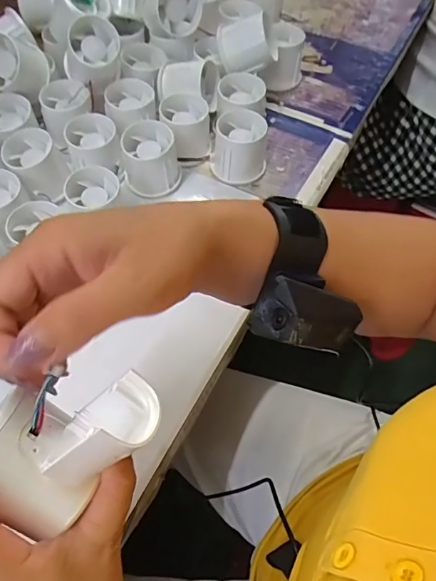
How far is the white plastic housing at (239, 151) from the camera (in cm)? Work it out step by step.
Endpoints: (238, 107), (238, 186)
Real size: about 8.2 cm
Apparent size = 186 - 107 = 79 px
Focal length: about 460 px
Depth = focal length * real size / apparent size = 460 * 8.2 / 79 = 47.7 cm
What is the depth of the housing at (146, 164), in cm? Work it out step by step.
Endpoints: (150, 119), (150, 200)
Real size: about 8.2 cm
Apparent size = 200 - 119 = 81 px
Depth = focal length * real size / apparent size = 460 * 8.2 / 81 = 46.6 cm
